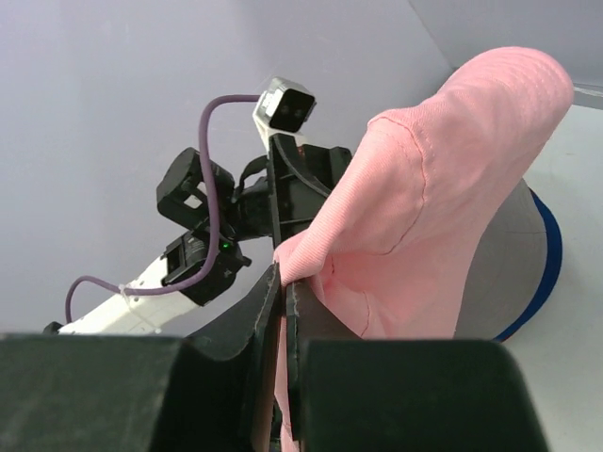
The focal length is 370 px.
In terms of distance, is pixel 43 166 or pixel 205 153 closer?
pixel 205 153

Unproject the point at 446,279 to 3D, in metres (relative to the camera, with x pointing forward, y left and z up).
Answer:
(0.208, -0.082, -0.027)

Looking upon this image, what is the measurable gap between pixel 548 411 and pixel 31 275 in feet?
2.792

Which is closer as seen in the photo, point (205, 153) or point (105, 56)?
point (205, 153)

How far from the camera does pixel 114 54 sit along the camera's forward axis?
0.569 m

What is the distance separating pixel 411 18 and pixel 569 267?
1.882 feet

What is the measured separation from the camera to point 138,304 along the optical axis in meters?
0.419

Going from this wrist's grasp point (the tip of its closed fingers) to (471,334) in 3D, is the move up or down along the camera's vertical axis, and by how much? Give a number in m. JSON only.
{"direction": "down", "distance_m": 0.105}

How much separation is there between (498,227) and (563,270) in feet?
0.567

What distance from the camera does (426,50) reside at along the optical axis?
2.652 feet

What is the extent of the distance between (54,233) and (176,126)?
0.967ft

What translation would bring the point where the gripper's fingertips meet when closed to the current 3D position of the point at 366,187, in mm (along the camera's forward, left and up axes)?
(5, -34, 35)

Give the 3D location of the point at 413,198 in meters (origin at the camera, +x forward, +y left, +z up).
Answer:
(0.169, -0.051, 0.015)

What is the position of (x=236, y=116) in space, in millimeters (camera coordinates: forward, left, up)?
(711, 125, 223)

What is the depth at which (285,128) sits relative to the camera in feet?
1.203

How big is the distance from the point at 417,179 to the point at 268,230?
0.227 m

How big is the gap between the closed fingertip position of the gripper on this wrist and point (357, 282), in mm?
44

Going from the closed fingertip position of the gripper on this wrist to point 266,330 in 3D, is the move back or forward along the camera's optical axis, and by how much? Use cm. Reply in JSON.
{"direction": "back", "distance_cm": 6.7}

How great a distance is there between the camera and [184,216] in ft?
1.246

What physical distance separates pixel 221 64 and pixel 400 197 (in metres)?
0.595

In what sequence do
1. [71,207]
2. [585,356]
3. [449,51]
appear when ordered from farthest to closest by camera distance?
[449,51] > [71,207] > [585,356]

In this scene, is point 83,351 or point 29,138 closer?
point 83,351

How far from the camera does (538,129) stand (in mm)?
203

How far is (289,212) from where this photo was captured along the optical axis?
0.317 meters

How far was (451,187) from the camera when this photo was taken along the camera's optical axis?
18.0cm

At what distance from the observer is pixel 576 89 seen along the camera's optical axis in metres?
0.623

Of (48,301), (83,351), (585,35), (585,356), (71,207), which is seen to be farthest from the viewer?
(48,301)
